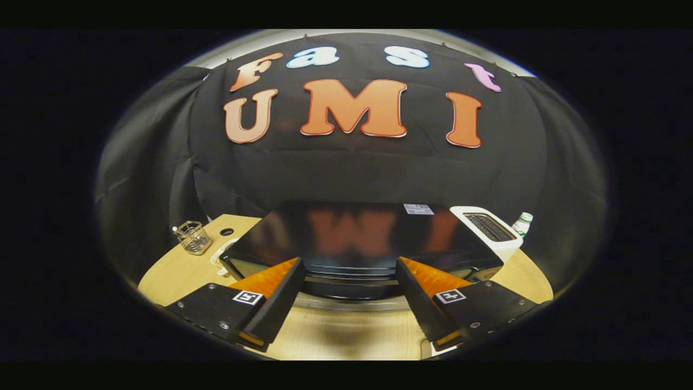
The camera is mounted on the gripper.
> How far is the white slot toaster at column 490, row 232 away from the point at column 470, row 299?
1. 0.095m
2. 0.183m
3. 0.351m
3
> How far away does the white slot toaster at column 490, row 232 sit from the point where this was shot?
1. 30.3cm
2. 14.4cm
1
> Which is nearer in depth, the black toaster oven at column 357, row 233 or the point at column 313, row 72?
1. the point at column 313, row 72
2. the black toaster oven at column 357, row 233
2
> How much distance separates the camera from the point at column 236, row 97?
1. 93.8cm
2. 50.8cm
2
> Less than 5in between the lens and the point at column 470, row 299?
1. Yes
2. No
1
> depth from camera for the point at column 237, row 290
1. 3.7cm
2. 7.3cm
2
